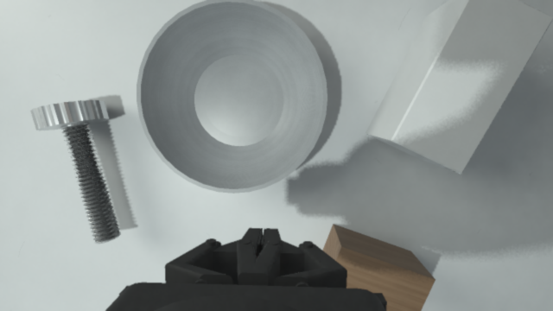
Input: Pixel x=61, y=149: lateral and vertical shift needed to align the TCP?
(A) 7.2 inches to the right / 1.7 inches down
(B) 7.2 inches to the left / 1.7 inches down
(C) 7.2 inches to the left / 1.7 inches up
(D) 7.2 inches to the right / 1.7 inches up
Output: (C) 7.2 inches to the left / 1.7 inches up
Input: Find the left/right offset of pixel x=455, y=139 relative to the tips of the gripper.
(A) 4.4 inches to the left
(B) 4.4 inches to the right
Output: (B) 4.4 inches to the right
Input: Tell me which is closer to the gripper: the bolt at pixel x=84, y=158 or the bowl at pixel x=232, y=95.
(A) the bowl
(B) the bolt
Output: (A) the bowl
